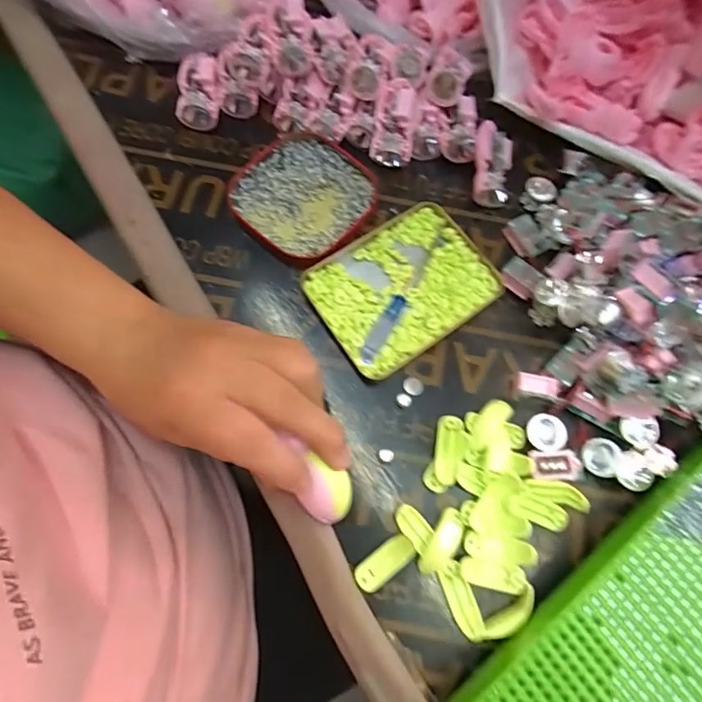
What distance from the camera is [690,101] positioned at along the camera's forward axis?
0.365 metres

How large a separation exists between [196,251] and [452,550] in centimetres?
27.8

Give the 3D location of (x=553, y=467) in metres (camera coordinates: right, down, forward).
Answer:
(0.131, 0.075, 0.304)

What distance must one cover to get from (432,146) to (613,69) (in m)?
0.165

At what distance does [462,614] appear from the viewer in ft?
0.940

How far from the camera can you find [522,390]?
0.320 m

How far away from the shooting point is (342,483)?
11.33 inches

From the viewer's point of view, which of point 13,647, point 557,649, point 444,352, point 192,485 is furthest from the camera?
point 192,485

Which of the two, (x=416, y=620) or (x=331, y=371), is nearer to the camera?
(x=416, y=620)

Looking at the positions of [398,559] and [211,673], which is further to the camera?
[211,673]

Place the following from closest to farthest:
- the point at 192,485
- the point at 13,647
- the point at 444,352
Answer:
1. the point at 13,647
2. the point at 444,352
3. the point at 192,485

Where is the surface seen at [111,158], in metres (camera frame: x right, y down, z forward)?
(-0.189, -0.153, 0.392)

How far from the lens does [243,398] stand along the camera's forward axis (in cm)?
26.4

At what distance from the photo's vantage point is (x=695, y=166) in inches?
13.47

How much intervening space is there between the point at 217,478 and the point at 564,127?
400 millimetres

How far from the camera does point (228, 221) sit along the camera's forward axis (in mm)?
378

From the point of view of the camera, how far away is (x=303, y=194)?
385mm

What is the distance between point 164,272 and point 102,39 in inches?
9.29

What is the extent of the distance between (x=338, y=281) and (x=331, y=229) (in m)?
0.048

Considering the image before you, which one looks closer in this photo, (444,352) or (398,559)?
(398,559)

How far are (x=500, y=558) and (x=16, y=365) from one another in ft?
1.088

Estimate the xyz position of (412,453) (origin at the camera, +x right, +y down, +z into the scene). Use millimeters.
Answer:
(42, 68, 325)

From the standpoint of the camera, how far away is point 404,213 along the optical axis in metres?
0.368
